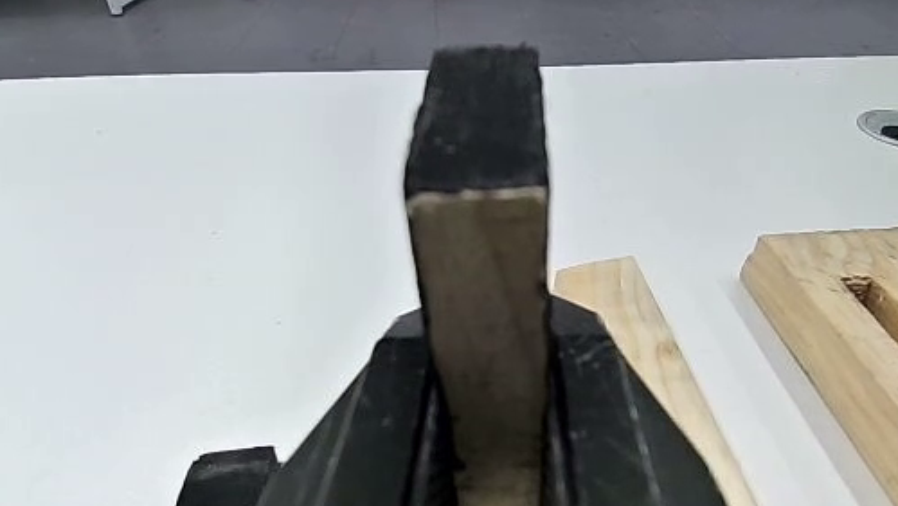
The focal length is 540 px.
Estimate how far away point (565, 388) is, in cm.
6.6
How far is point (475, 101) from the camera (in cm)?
6.4
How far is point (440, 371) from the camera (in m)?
0.064
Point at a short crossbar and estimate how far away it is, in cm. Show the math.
Location: (479, 260)
Endpoints: (434, 364), (547, 364)
Size in the image = 547 - 434 = 113 px
Real size ≈ 1.3 cm
Depth = focal length × real size / size in the image = 540 × 1.3 / 113 = 6.2 cm
